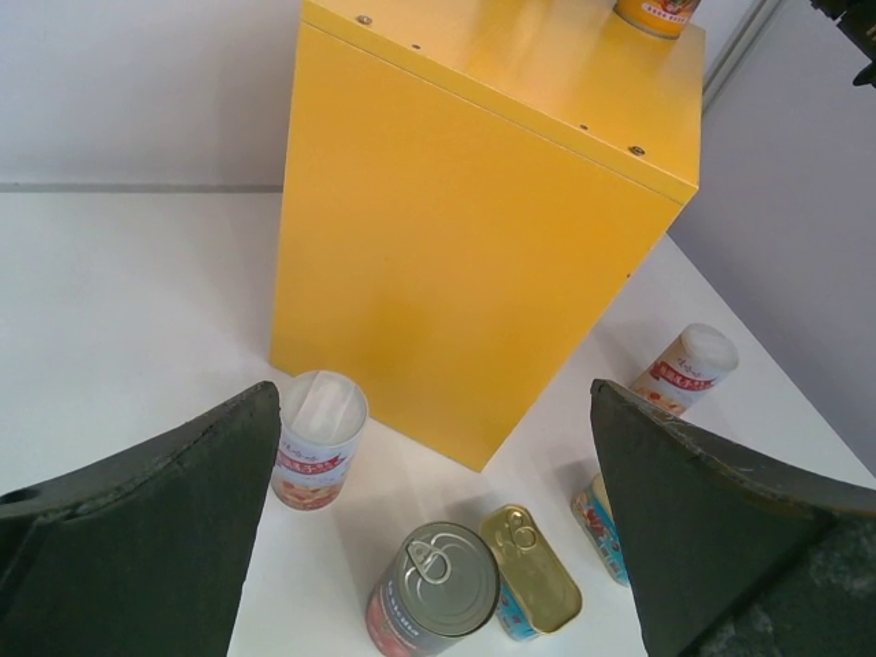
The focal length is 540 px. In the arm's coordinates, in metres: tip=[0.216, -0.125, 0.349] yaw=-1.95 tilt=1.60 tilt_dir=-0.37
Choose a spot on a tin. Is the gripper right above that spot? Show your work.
Tin: pixel (433, 598)
Where the gripper would land: (310, 646)
Error right in the image ≈ 0.067 m
Error up in the image ≈ 0.012 m
Image right, in the arm's axes = (cos(yaw), sin(yaw)) = (cos(-1.95), sin(-1.95)) = (-0.370, -0.929)
Image up, in the arm's axes = (-sin(yaw), cos(yaw)) = (0.929, -0.370)
Move = error right × image right + error up × image up = 0.067 × (-0.370, -0.929) + 0.012 × (0.929, -0.370) = (-0.014, -0.067) m
Target = tip + move = (0.216, -0.125) + (-0.014, -0.067) = (0.202, -0.192) m
Distance to move = √((-0.014)² + (-0.067)²) = 0.068 m
Lined up (within 0.02 m)? 0.068 ≥ 0.02, so no
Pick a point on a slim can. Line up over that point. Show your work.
Slim can: pixel (323, 418)
Where the gripper would land: (310, 646)
Error right in the image ≈ -0.020 m (measured in the arm's xy plane; from this camera angle, the point appears right of the landing spot)
Error up in the image ≈ 0.123 m
Image right, in the arm's axes = (cos(yaw), sin(yaw)) = (cos(-1.95), sin(-1.95)) = (-0.370, -0.929)
Image up, in the arm's axes = (-sin(yaw), cos(yaw)) = (0.929, -0.370)
Move = error right × image right + error up × image up = -0.020 × (-0.370, -0.929) + 0.123 × (0.929, -0.370) = (0.122, -0.027) m
Target = tip + move = (0.216, -0.125) + (0.122, -0.027) = (0.338, -0.152) m
Distance to move = √(0.122² + (-0.027)²) = 0.125 m
Lined up to begin with (within 0.02 m)? 0.125 ≥ 0.02, so no
